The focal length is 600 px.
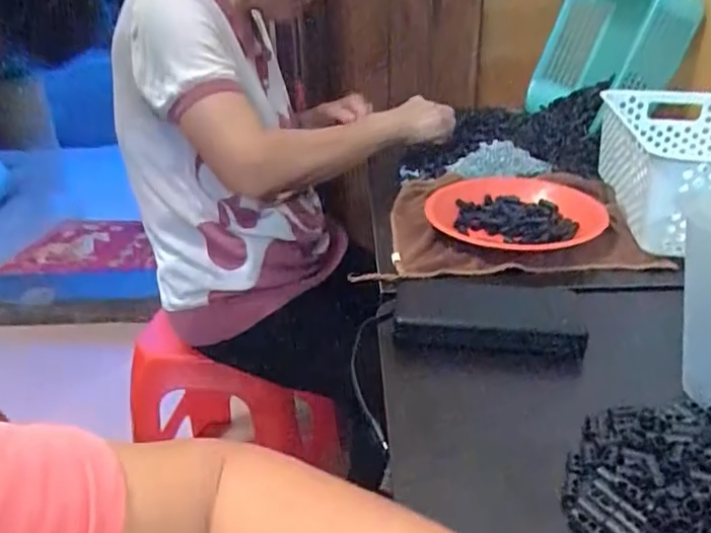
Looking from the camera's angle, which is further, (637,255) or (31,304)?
(31,304)

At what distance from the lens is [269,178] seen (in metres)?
0.93

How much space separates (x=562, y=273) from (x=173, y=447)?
45.5 cm

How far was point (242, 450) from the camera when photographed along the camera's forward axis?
290 millimetres

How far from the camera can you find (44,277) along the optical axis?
2.20 m

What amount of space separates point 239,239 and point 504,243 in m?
0.44

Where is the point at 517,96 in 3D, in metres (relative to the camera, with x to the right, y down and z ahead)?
(0.574, -0.601, 2.111)

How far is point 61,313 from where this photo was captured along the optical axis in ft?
6.72

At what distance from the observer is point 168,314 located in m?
0.98

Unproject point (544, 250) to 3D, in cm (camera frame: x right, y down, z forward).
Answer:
(19.4, -1.6, 61.4)

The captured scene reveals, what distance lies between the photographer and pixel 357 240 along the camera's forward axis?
107.5cm

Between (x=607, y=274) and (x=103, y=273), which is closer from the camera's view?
(x=607, y=274)

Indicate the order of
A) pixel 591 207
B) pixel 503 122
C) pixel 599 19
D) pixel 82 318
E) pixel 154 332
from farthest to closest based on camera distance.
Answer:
pixel 82 318 > pixel 599 19 > pixel 503 122 > pixel 154 332 > pixel 591 207

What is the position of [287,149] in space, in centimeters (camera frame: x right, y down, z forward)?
(-9.7, -16.8, 85.6)

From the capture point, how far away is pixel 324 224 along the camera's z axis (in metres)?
1.03

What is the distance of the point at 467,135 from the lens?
1073 mm

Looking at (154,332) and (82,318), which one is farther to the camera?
(82,318)

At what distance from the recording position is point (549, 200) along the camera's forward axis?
0.72 m

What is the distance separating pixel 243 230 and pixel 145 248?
5.487ft

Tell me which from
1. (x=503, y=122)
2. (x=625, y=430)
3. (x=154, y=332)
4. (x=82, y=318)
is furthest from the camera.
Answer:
(x=82, y=318)

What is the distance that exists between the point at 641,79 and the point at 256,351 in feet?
2.50

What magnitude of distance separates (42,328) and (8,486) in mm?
2070

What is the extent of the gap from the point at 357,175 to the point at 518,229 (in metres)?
0.36
